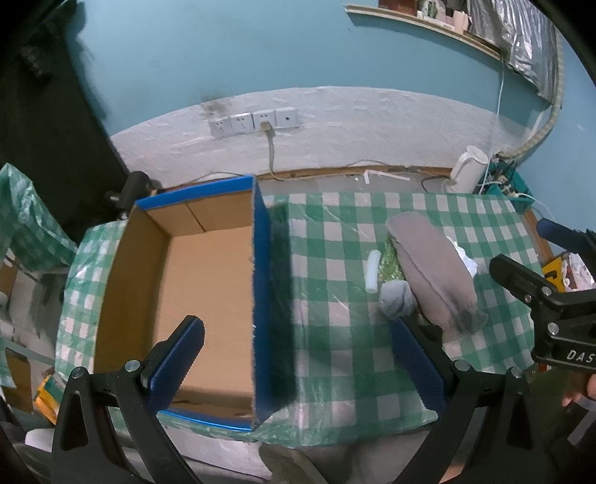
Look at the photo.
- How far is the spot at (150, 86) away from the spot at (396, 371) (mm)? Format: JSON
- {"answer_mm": 1043}
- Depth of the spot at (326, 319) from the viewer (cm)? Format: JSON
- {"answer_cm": 29.9}
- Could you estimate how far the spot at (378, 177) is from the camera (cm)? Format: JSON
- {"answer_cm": 95.4}
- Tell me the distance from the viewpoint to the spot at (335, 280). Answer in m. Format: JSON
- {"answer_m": 0.332}
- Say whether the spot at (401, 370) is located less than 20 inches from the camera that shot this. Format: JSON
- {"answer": true}
